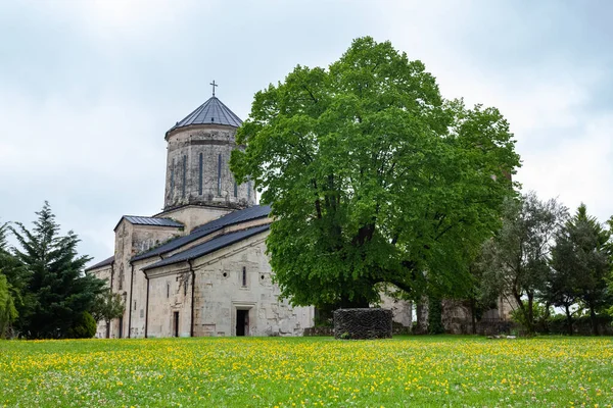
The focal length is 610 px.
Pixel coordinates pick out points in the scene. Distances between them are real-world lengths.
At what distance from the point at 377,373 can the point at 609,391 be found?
13.6 ft

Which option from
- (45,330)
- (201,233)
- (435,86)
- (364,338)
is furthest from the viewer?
(201,233)

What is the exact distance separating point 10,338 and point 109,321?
16.1 metres

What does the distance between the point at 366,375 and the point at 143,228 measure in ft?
135

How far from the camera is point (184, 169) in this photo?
52031 mm

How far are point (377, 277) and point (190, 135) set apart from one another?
2841 cm

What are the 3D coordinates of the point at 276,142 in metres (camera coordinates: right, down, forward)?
(-1.36, -2.79, 27.61)

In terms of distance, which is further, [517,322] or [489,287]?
[517,322]

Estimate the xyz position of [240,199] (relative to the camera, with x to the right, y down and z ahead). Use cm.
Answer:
(-564, -39, 5241)

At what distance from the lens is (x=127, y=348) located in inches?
858

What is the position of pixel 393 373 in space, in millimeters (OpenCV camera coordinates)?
(1722, 3352, 12070)

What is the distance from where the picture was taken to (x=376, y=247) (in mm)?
27016

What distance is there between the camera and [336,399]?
957 cm

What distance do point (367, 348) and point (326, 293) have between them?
9.32 m

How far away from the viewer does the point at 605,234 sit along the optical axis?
37531mm

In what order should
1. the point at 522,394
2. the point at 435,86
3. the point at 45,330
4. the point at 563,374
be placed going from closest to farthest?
1. the point at 522,394
2. the point at 563,374
3. the point at 435,86
4. the point at 45,330

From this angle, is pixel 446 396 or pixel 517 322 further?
pixel 517 322

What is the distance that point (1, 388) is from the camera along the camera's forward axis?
11242 millimetres

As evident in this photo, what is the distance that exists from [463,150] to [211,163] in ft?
89.8

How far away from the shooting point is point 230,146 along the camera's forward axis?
5172 cm

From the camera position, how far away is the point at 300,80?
2866 cm

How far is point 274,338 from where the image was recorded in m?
32.0
